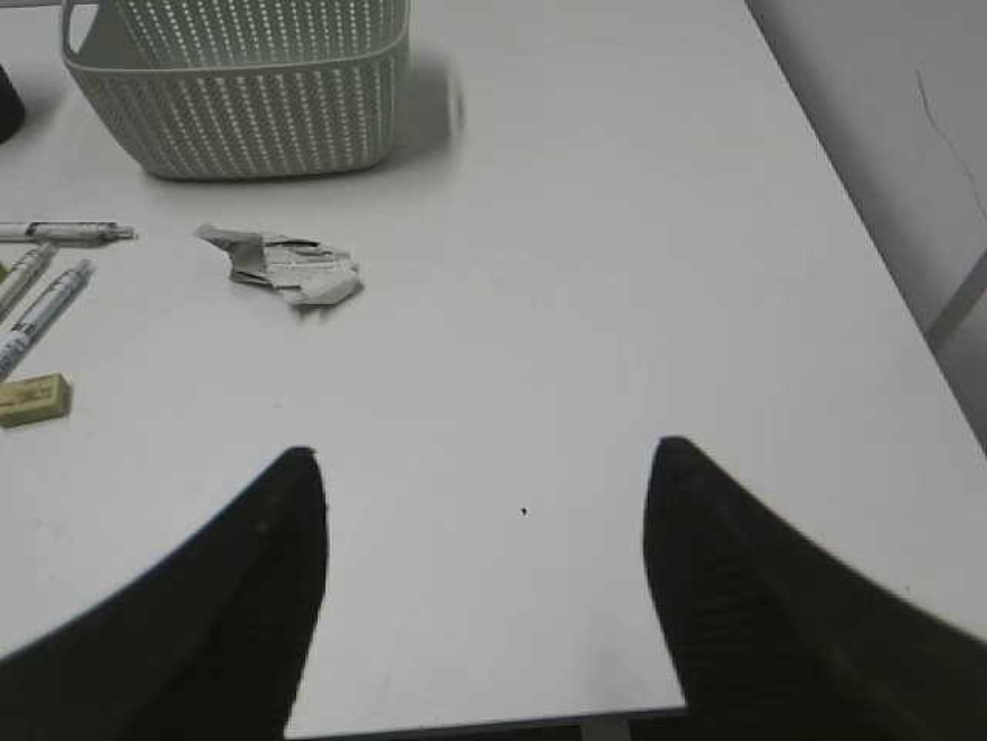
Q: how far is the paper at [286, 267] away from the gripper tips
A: around 35.5cm
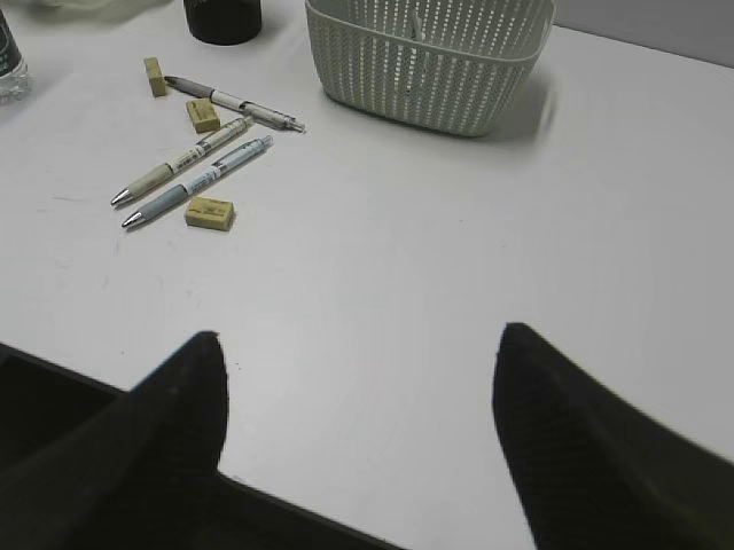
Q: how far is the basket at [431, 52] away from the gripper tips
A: around 37.9cm
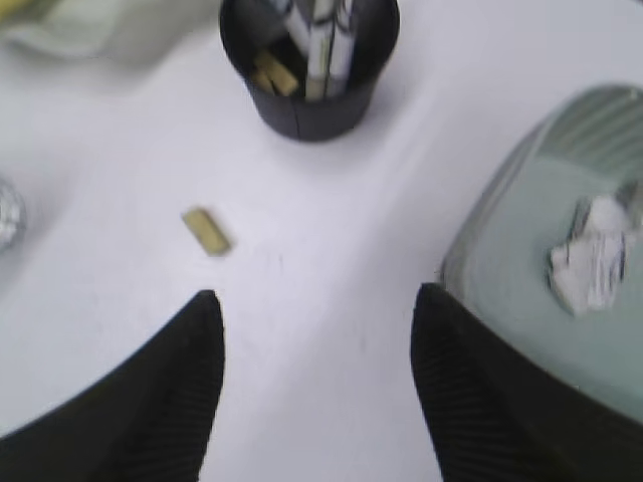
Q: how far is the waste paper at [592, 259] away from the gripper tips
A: around 23.8cm
